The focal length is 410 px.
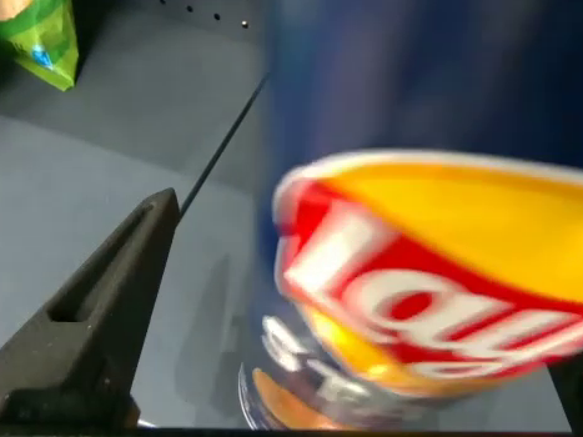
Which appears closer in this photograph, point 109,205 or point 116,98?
point 109,205

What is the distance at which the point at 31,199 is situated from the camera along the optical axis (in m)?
0.241

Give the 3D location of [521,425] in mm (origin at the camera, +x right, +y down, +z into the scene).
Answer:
(110, 99, 193)

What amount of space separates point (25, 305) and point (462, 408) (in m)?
0.219

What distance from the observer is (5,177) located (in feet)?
0.810

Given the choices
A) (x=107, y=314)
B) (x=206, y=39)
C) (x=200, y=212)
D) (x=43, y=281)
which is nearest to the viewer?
(x=107, y=314)

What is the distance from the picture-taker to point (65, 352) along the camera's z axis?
0.222 ft

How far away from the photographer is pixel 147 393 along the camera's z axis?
0.610 feet

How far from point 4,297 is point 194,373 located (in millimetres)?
103

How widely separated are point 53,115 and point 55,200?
7.4 centimetres

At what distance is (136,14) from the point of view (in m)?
0.359

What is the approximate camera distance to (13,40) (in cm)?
27.6

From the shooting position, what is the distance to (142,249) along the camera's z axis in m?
0.092

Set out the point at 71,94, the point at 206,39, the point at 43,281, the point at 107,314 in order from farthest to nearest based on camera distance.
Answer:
the point at 206,39
the point at 71,94
the point at 43,281
the point at 107,314

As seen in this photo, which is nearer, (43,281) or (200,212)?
(43,281)

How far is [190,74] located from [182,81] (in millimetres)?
12

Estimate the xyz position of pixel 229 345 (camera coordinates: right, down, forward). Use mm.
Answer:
(-31, 63, 204)

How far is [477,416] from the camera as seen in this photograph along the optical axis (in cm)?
19.4

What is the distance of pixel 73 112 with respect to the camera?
28.5 centimetres

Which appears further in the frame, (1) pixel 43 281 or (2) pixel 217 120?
(2) pixel 217 120

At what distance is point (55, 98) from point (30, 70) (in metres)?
0.030

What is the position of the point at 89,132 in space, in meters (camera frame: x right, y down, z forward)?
(-0.136, -0.058, 0.277)

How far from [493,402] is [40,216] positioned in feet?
0.858
